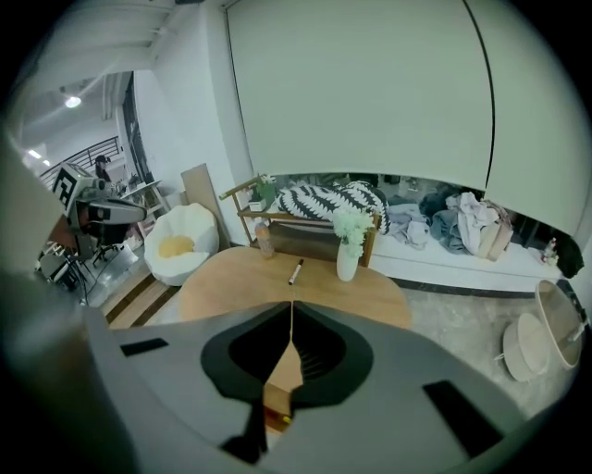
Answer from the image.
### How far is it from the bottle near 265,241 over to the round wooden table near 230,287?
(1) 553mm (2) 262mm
(2) 262mm

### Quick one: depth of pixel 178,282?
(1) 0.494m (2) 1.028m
(2) 1.028m

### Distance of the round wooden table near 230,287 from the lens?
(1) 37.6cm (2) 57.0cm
(2) 57.0cm

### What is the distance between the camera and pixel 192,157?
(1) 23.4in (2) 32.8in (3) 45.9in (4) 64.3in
(3) 45.9in

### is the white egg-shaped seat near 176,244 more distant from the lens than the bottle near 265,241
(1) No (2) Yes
(2) Yes

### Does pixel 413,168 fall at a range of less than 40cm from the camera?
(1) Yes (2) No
(2) No

